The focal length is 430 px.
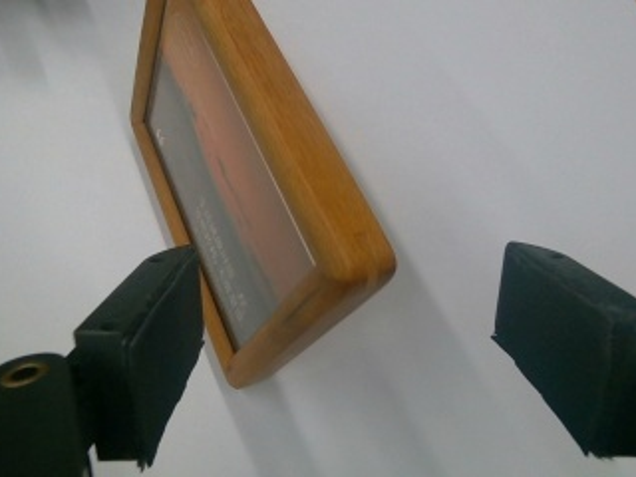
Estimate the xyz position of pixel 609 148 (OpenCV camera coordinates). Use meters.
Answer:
(0.187, -0.058, 0.278)

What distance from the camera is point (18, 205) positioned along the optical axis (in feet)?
0.798

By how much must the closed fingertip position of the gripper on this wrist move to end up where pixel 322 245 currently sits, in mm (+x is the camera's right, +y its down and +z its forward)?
(-6, -4, 9)

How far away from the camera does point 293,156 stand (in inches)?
5.10

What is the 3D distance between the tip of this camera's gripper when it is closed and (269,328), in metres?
0.057

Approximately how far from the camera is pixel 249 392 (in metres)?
0.214

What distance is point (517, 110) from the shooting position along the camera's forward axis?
28.5 cm

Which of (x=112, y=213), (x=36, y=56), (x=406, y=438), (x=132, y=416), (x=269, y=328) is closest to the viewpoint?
(x=132, y=416)

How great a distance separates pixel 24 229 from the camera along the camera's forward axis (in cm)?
23.8

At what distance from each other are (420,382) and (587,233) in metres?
0.136

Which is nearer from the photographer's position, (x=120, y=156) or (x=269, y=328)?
(x=269, y=328)

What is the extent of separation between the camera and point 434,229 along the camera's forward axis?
0.824 feet

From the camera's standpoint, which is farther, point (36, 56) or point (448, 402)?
point (36, 56)

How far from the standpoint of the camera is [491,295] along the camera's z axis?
9.41 inches

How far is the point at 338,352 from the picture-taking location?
0.734 ft

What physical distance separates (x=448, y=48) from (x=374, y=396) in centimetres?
23.7

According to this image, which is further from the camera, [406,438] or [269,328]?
[406,438]

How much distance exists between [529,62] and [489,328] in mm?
192

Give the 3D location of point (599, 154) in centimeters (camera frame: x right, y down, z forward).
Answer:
(17.9, -5.4, 27.6)

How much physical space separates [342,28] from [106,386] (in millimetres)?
298

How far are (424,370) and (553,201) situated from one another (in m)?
0.132

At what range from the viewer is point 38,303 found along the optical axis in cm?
22.4

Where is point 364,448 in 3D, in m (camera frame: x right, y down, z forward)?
(0.023, 0.101, 0.208)

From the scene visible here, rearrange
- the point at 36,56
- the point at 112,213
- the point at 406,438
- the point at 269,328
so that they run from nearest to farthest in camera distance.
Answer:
the point at 269,328, the point at 406,438, the point at 112,213, the point at 36,56

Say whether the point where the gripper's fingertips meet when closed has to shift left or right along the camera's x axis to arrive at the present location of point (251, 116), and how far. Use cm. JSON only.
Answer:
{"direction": "left", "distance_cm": 2.9}

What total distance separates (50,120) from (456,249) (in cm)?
25.9

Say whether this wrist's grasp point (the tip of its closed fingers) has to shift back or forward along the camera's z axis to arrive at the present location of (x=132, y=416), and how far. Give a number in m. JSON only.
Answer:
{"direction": "back", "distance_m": 0.048}
